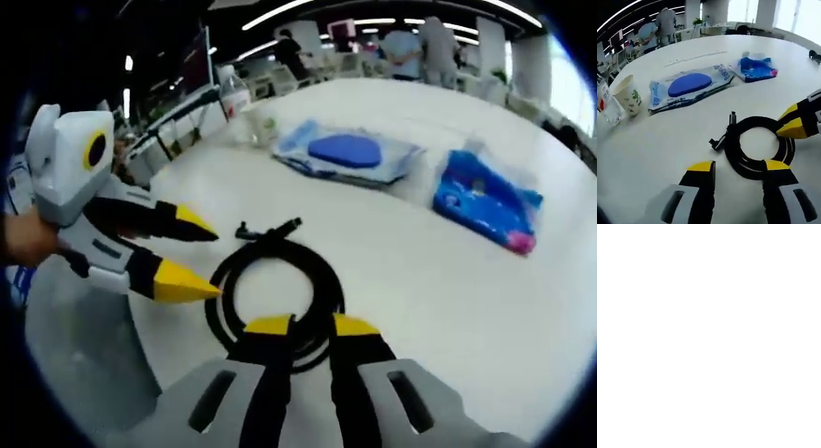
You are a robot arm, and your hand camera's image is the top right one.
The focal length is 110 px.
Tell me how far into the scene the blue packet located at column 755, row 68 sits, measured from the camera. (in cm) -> 28.0
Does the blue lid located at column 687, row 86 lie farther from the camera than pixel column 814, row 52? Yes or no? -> No.
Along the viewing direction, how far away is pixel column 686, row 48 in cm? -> 57.0
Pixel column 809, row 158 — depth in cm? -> 10.7
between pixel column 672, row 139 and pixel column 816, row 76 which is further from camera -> pixel column 816, row 76
